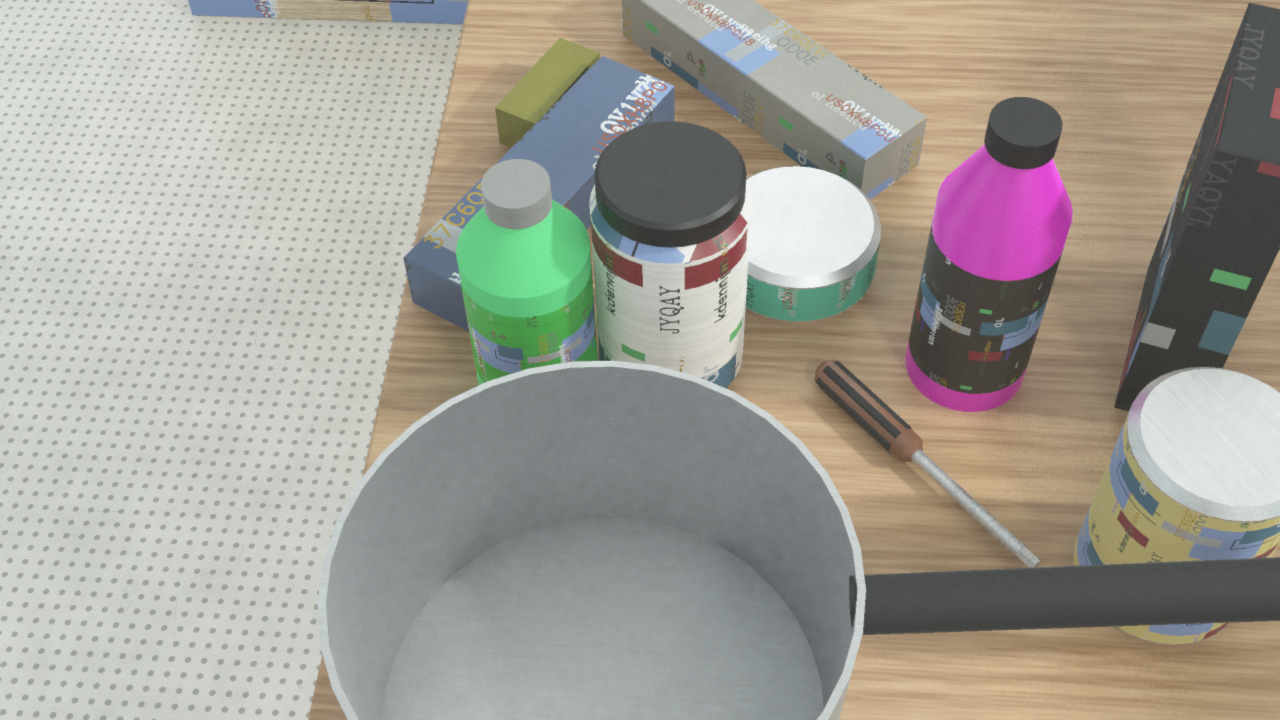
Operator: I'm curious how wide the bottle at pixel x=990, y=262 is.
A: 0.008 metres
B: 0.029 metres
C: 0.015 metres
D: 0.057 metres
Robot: D
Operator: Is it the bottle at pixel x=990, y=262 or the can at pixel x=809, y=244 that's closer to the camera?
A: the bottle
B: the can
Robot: A
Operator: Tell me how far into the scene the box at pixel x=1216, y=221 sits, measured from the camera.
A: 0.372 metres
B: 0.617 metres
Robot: B
